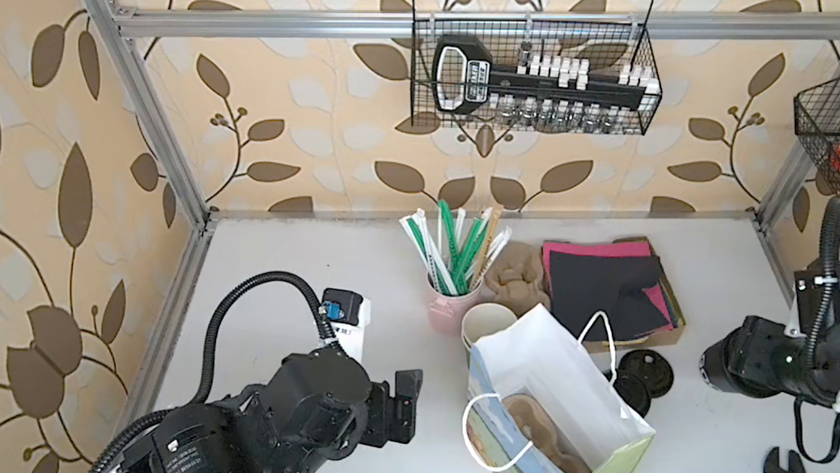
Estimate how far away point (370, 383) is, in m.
0.463
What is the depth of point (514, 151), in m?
1.131
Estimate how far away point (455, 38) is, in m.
0.838
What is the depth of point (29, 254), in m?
0.782
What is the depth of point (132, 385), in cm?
104.2
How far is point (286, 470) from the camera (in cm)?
46.2
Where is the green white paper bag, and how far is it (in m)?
(562, 436), 0.876 m
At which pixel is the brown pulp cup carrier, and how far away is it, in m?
(537, 424), 0.905 m
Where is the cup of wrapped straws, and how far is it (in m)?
(454, 251), 0.990 m
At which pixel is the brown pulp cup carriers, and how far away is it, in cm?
(517, 283), 104.8 cm
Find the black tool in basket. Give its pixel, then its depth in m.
(464, 77), 0.857 m
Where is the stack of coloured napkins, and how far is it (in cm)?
(599, 291), 101.9 cm
